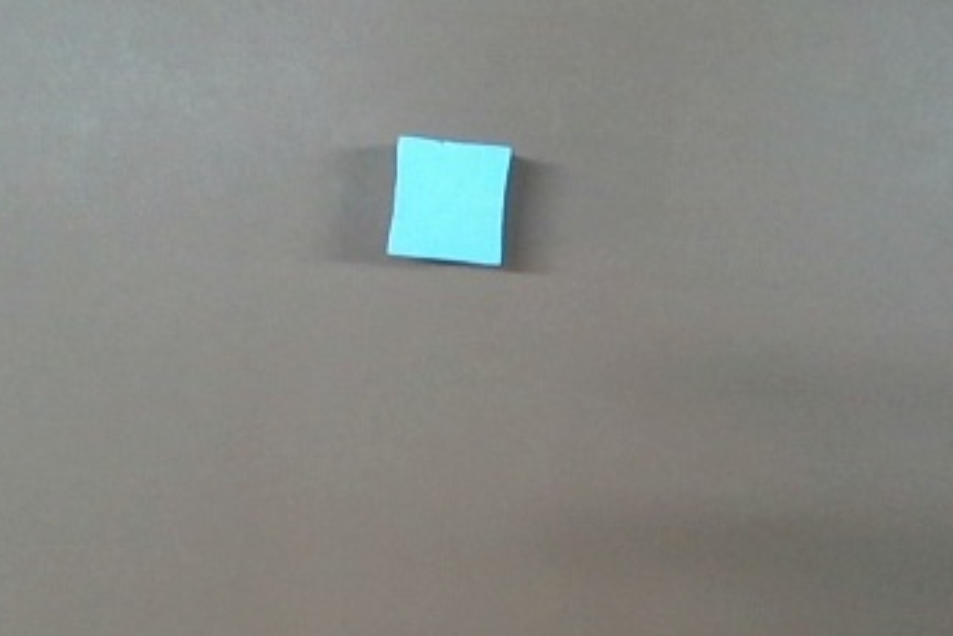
The sky-blue cube — depth?
=> approx. 0.552 meters
Does the sky-blue cube fit in 0.1 meters of space side to side?
=> yes
